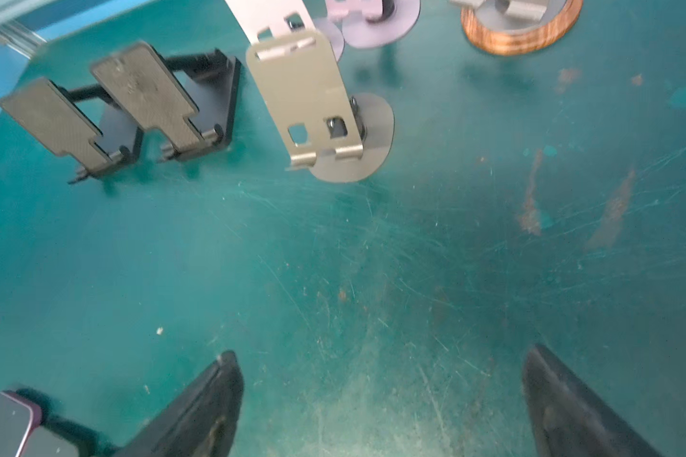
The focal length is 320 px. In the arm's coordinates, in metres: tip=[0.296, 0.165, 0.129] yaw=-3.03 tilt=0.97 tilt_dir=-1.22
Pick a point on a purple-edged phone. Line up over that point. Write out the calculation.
Purple-edged phone: at (7, 417)
Going straight down, the gripper lands at: (437, 360)
Gap right in the picture ≈ -0.379 m
Gap up in the picture ≈ -0.041 m
Picture right, in the arm's axes = (cos(yaw), sin(yaw)) = (cos(-3.03), sin(-3.03)) = (-0.994, -0.111)
Picture up, in the arm's axes = (-sin(yaw), cos(yaw)) = (0.111, -0.994)
Move = gap right × picture right + gap up × picture up = -0.379 × (-0.994, -0.111) + (-0.041) × (0.111, -0.994) = (0.372, 0.083) m
Target = tip + move = (0.296, 0.165) + (0.372, 0.083) = (0.668, 0.248) m
Length of the move = √(0.372² + 0.083²) = 0.381 m
Lined up before the move (within 0.02 m)? 0.381 ≥ 0.02, so no
